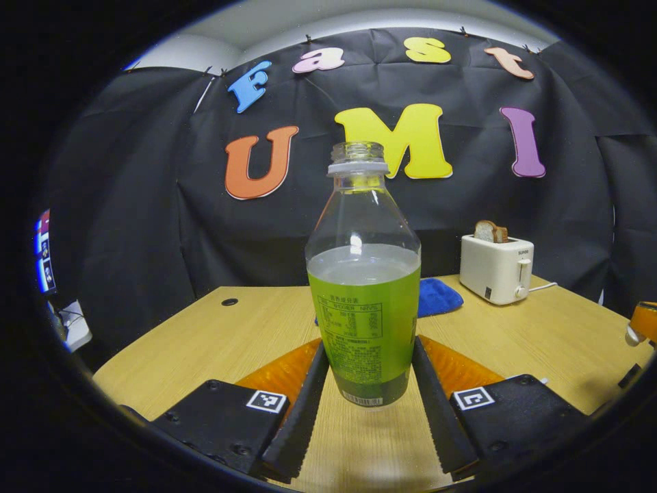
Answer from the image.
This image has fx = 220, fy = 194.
Measured point to point, the uncapped bottle located at (364, 287) and the point at (345, 222) are 34 millimetres apart.
Seen from the camera, of the uncapped bottle located at (364, 287) and the point at (330, 127) the further one is the point at (330, 127).
Measured from the camera, the point at (479, 244) is 420 millimetres away.
The estimated depth of the point at (419, 170) from the camera is 559 millimetres.
The point at (514, 348) has a depth from the camera of 215 millimetres.
